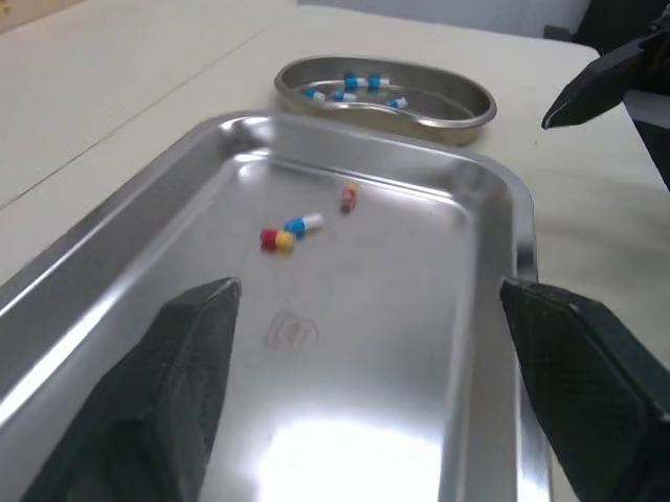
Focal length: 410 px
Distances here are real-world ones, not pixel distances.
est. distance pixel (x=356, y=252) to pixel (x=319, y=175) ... 3.1 inches
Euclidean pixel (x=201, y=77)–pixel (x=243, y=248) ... 9.2 inches
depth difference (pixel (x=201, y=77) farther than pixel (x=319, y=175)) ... 3.9 inches
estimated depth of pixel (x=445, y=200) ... 10.3 inches
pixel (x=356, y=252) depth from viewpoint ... 8.8 inches
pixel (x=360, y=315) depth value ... 7.6 inches
